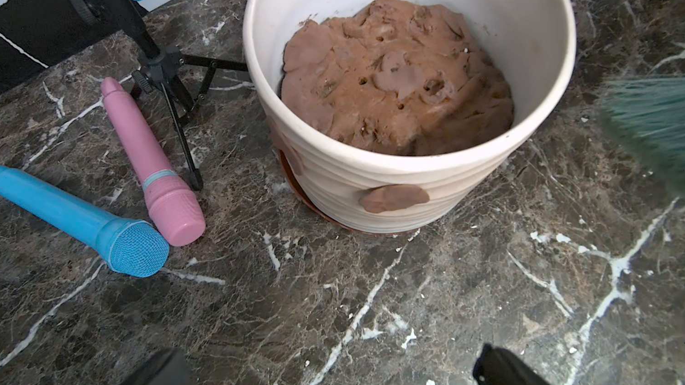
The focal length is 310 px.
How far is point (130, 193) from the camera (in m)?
0.349
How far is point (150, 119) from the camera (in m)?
0.382
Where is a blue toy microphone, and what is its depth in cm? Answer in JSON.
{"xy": [130, 245], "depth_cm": 28.3}
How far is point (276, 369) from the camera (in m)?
0.278
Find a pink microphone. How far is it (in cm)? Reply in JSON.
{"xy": [170, 197], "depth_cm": 29.6}
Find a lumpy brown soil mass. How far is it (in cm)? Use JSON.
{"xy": [392, 79], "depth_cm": 24.0}
